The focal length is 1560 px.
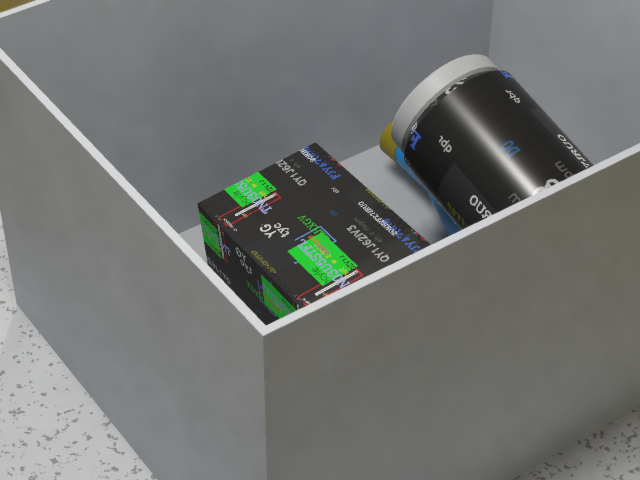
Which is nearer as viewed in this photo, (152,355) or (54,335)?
(152,355)

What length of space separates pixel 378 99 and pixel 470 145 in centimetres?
21.3

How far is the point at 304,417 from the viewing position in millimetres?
751

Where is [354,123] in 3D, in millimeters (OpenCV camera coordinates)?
(25, -84, 1116)

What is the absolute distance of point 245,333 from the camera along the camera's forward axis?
711 millimetres

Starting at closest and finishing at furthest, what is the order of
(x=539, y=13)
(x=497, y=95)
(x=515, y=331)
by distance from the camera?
(x=515, y=331) < (x=497, y=95) < (x=539, y=13)

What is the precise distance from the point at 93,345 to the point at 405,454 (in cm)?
20.6

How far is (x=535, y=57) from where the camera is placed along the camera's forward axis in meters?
1.116

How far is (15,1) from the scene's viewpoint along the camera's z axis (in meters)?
2.834

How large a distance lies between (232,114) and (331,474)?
323 mm

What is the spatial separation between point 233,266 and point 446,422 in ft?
0.712

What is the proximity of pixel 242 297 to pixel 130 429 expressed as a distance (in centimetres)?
13.0

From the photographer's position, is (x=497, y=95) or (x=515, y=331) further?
(x=497, y=95)

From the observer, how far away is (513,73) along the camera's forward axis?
1146 millimetres

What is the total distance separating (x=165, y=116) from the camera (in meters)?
1.002

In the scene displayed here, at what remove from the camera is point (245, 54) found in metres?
1.013

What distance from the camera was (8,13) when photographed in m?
0.885

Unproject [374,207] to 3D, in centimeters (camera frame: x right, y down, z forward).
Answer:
(3.4, -2.1, 98.2)

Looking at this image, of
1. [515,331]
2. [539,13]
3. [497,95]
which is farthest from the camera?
[539,13]

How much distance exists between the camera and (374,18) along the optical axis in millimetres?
1067

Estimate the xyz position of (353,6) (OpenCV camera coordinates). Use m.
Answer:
(0.023, -0.157, 1.048)

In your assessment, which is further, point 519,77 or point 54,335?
point 519,77

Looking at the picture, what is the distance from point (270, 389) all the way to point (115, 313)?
166 millimetres
